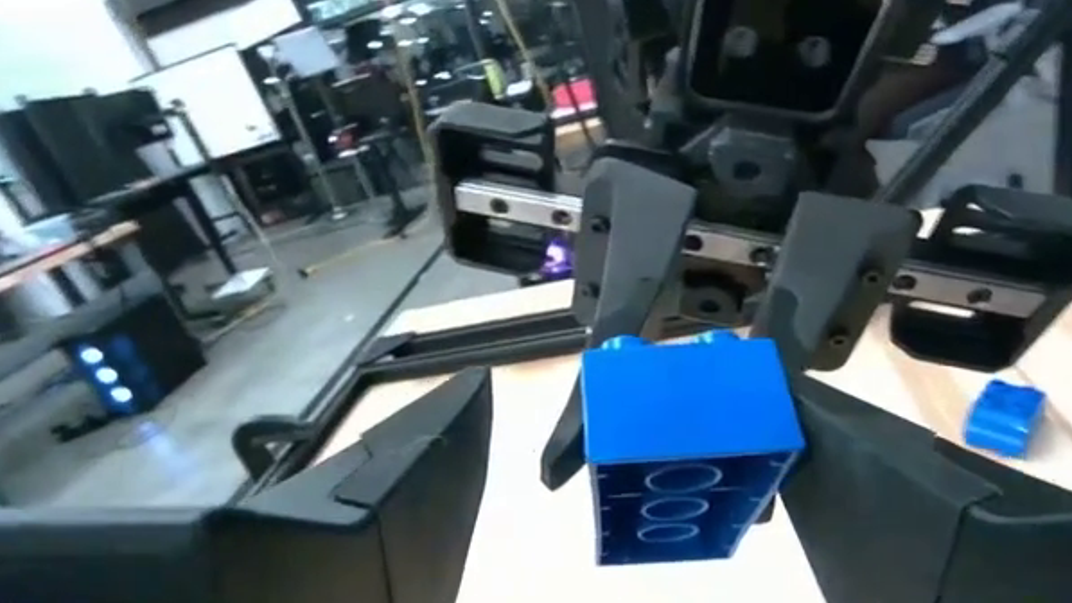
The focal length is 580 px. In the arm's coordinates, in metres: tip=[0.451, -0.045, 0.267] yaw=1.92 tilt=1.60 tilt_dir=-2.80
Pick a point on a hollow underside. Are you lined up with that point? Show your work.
Hollow underside: at (663, 501)
Spot straight below the gripper: (658, 533)
Error right in the image ~ 0.003 m
Error up in the image ~ -0.015 m (measured in the arm's xy plane; from this camera angle, the point appears above the landing spot)
Image right, in the arm's axes = (cos(yaw), sin(yaw)) = (cos(1.92), sin(1.92)) = (-0.342, 0.940)
Image up, in the arm's axes = (-sin(yaw), cos(yaw)) = (-0.940, -0.342)
Move = error right * image right + error up * image up = 0.003 * (-0.342, 0.940) + (-0.015) * (-0.940, -0.342) = (0.013, 0.008) m
New position = tip + move = (0.451, -0.045) + (0.013, 0.008) = (0.464, -0.037) m
Distance to move = sqrt(0.013**2 + 0.008**2) = 0.015 m
Lined up (within 0.02 m)? 0.015 < 0.02, so yes
